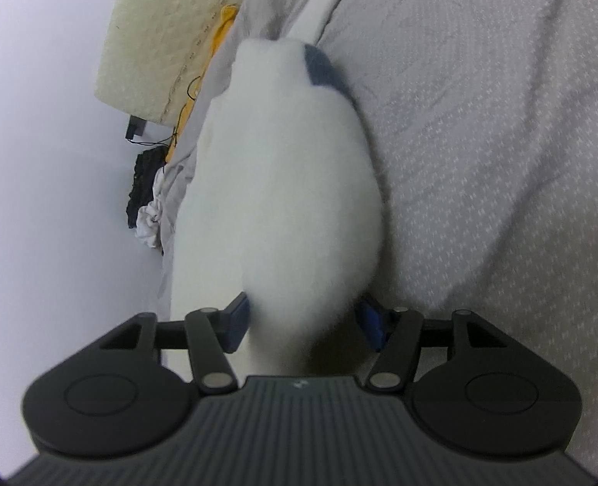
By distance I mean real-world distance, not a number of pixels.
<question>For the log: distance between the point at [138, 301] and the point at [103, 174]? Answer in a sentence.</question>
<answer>As the crow flies, the point at [138, 301] to the point at [103, 174] is 79.0 centimetres.</answer>
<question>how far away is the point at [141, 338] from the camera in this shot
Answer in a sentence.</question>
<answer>The distance from the camera to the point at [141, 338] is 7.1 centimetres.</answer>
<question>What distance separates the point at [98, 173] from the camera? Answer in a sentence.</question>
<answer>Along the camera's viewing axis, the point at [98, 173] is 135.4 centimetres out.</answer>
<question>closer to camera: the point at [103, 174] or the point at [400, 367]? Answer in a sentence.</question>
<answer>Between the point at [103, 174] and the point at [400, 367], the one that comes first in depth is the point at [400, 367].</answer>
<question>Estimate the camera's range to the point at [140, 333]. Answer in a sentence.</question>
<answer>The point at [140, 333] is at a depth of 7.4 centimetres.</answer>
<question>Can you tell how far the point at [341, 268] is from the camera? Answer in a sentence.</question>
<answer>The point at [341, 268] is at a depth of 12.4 centimetres.</answer>
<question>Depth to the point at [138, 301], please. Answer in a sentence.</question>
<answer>The z-distance from the camera to the point at [138, 301] is 125.6 centimetres.</answer>
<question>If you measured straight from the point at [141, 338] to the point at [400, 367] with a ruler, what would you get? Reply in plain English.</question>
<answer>Straight-line distance, the point at [141, 338] to the point at [400, 367]: 7.1 centimetres.</answer>
